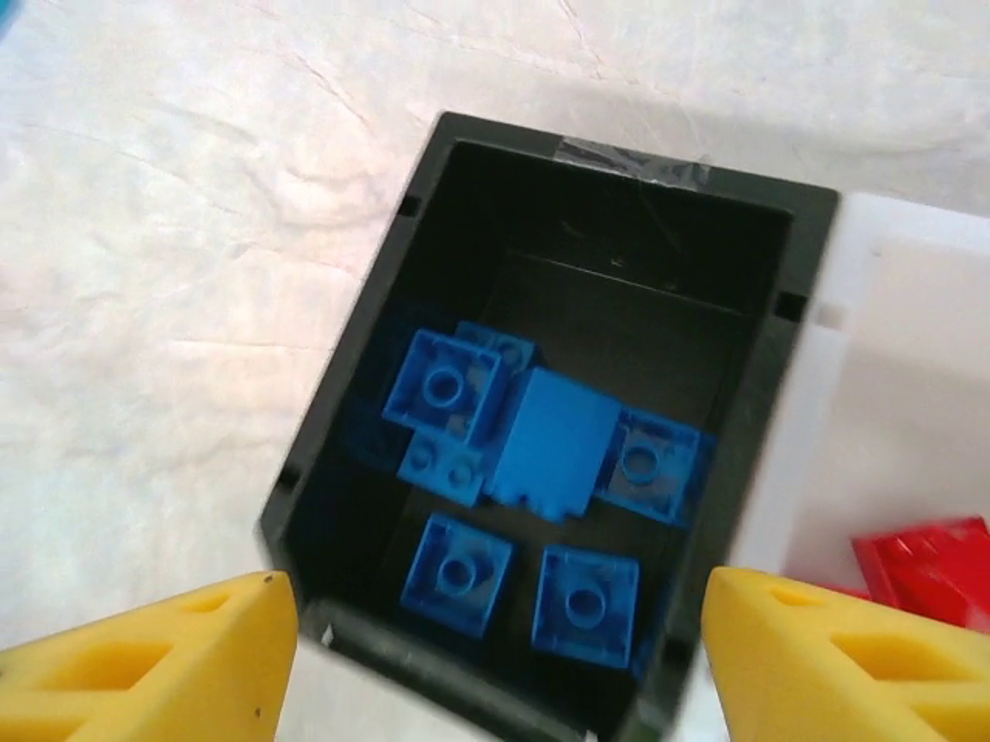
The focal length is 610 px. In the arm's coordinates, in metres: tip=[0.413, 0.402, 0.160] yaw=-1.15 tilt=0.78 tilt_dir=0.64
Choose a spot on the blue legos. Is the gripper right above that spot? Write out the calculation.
Blue legos: at (554, 445)
Where the gripper would land: (571, 579)
Gap right in the picture ≈ -0.001 m
Gap up in the picture ≈ 0.040 m
Picture right, in the arm's axes = (cos(yaw), sin(yaw)) = (cos(-1.15), sin(-1.15)) = (0.408, -0.913)
Picture up, in the arm's axes = (-sin(yaw), cos(yaw)) = (0.913, 0.408)
Move = gap right · picture right + gap up · picture up = -0.001 · (0.408, -0.913) + 0.040 · (0.913, 0.408) = (0.036, 0.017) m
Target = tip + move = (0.413, 0.402) + (0.036, 0.017) = (0.449, 0.419) m
Distance to move = √(0.036² + 0.017²) = 0.040 m
Lined up (within 0.02 m)? 0.040 ≥ 0.02, so no
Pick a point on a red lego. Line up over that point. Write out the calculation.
Red lego: at (928, 565)
Where the gripper would land: (571, 579)
Gap right in the picture ≈ 0.095 m
Gap up in the picture ≈ 0.004 m
Picture right, in the arm's axes = (cos(yaw), sin(yaw)) = (cos(-1.15), sin(-1.15)) = (0.408, -0.913)
Picture up, in the arm's axes = (-sin(yaw), cos(yaw)) = (0.913, 0.408)
Move = gap right · picture right + gap up · picture up = 0.095 · (0.408, -0.913) + 0.004 · (0.913, 0.408) = (0.042, -0.085) m
Target = tip + move = (0.413, 0.402) + (0.042, -0.085) = (0.455, 0.317) m
Distance to move = √(0.042² + (-0.085)²) = 0.095 m
Lined up to begin with (within 0.02 m)? 0.095 ≥ 0.02, so no
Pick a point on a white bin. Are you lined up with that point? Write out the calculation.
White bin: at (916, 359)
Where the gripper would land: (571, 579)
Gap right in the picture ≈ 0.120 m
Gap up in the picture ≈ 0.069 m
Picture right, in the arm's axes = (cos(yaw), sin(yaw)) = (cos(-1.15), sin(-1.15)) = (0.408, -0.913)
Picture up, in the arm's axes = (-sin(yaw), cos(yaw)) = (0.913, 0.408)
Move = gap right · picture right + gap up · picture up = 0.120 · (0.408, -0.913) + 0.069 · (0.913, 0.408) = (0.112, -0.081) m
Target = tip + move = (0.413, 0.402) + (0.112, -0.081) = (0.525, 0.321) m
Distance to move = √(0.112² + (-0.081)²) = 0.138 m
Lined up (within 0.02 m)? 0.138 ≥ 0.02, so no
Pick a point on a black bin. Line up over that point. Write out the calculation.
Black bin: at (355, 404)
Where the gripper would land: (571, 579)
Gap right in the picture ≈ -0.059 m
Gap up in the picture ≈ 0.052 m
Picture right, in the arm's axes = (cos(yaw), sin(yaw)) = (cos(-1.15), sin(-1.15)) = (0.408, -0.913)
Picture up, in the arm's axes = (-sin(yaw), cos(yaw)) = (0.913, 0.408)
Move = gap right · picture right + gap up · picture up = -0.059 · (0.408, -0.913) + 0.052 · (0.913, 0.408) = (0.023, 0.075) m
Target = tip + move = (0.413, 0.402) + (0.023, 0.075) = (0.436, 0.477) m
Distance to move = √(0.023² + 0.075²) = 0.078 m
Lined up to begin with (within 0.02 m)? 0.078 ≥ 0.02, so no
